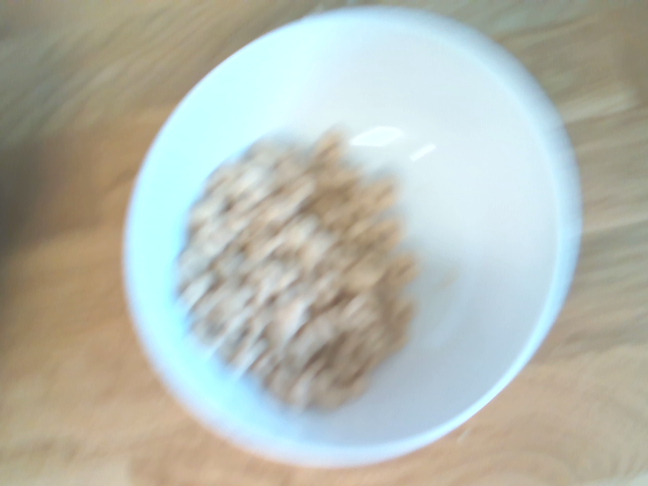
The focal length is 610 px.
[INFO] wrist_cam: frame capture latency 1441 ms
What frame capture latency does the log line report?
The log reports a frame capture latency of 1441 ms.

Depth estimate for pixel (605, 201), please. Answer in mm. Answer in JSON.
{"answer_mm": 270}

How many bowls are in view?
One

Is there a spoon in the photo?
No

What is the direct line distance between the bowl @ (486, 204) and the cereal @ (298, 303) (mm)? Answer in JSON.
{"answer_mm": 87}

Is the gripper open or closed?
Can't tell; no gripper is clearly visible

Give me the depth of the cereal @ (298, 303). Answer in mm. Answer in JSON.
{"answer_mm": 247}

